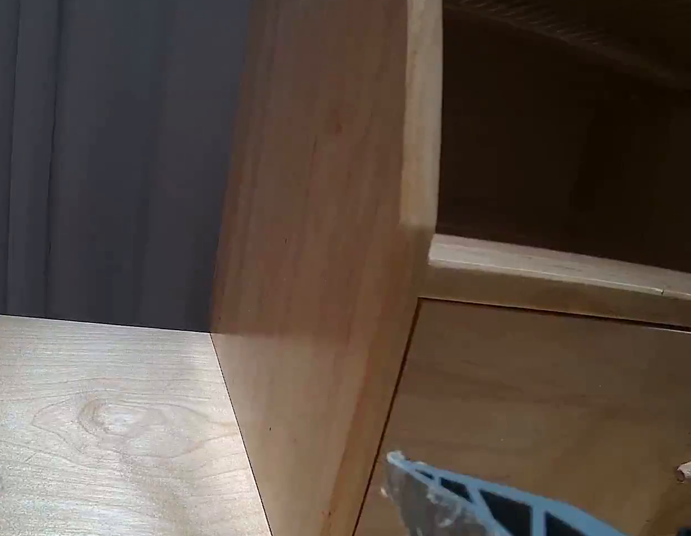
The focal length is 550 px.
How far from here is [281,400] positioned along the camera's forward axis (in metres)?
0.288

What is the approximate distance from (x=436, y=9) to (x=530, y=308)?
0.114m

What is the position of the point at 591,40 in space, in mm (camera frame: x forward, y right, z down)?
(442, 193, -175)

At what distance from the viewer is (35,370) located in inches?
14.94

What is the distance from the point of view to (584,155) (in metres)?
0.639

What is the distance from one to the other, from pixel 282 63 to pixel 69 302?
772 millimetres

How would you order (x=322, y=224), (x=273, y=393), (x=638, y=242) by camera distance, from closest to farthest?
(x=322, y=224)
(x=273, y=393)
(x=638, y=242)

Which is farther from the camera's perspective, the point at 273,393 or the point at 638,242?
the point at 638,242

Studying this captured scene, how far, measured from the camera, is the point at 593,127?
2.061 ft

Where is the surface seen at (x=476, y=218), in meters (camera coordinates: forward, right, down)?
(0.622, 0.143, -0.053)

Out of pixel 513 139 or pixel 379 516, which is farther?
pixel 513 139

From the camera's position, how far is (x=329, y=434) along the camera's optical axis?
8.82 inches

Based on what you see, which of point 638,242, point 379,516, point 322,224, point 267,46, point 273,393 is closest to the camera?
point 379,516

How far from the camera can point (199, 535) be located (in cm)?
26.4

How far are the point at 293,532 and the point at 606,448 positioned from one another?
0.149 metres

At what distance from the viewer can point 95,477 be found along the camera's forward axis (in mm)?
283

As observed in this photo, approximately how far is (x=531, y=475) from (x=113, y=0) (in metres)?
0.957

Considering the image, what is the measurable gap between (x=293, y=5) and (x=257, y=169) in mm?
111

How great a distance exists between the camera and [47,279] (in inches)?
36.33

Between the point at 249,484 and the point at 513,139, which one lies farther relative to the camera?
the point at 513,139

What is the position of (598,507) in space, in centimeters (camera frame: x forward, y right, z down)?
(26.9, 12.7, 11.4)

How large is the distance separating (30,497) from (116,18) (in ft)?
2.849

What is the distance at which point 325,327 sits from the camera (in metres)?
0.241
